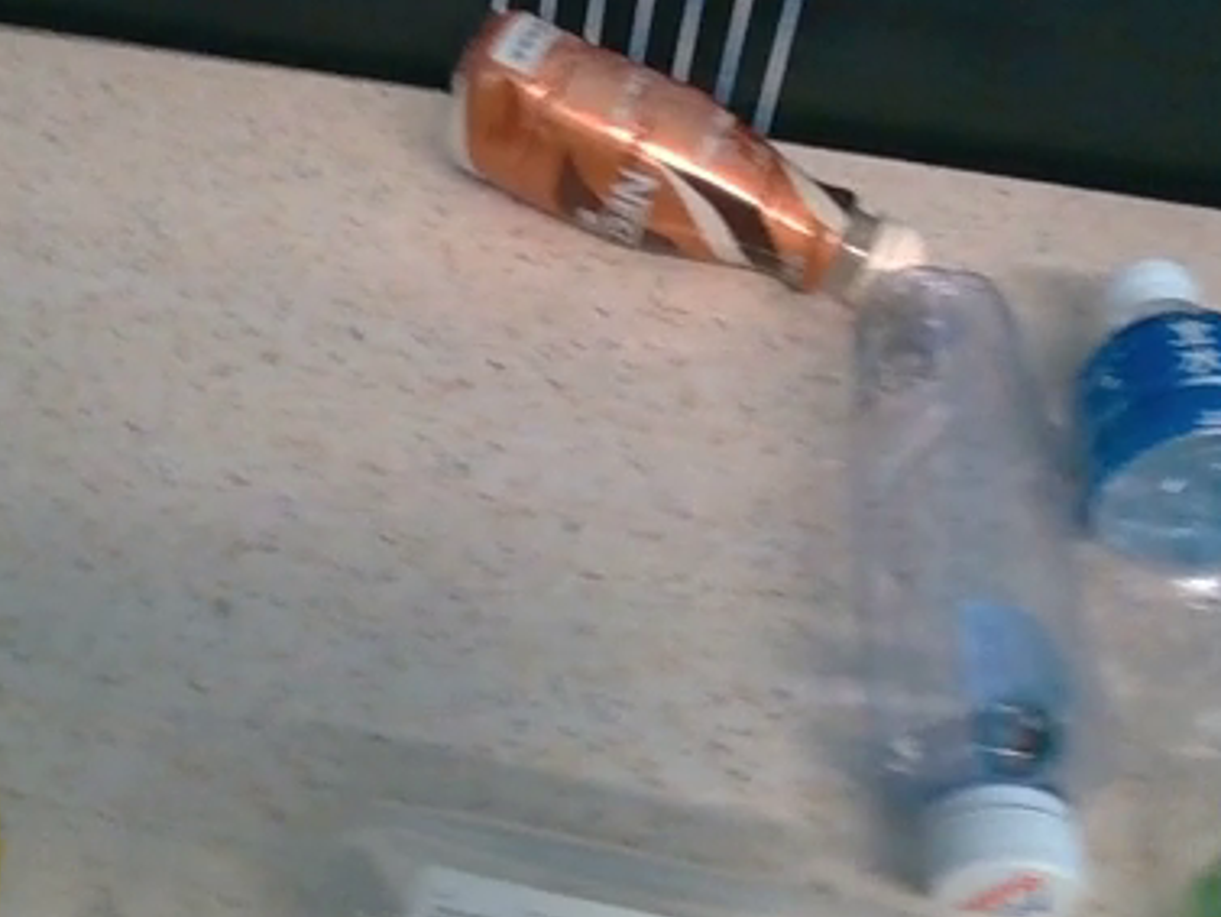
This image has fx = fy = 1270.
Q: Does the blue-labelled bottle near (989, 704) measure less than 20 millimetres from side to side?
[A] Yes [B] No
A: B
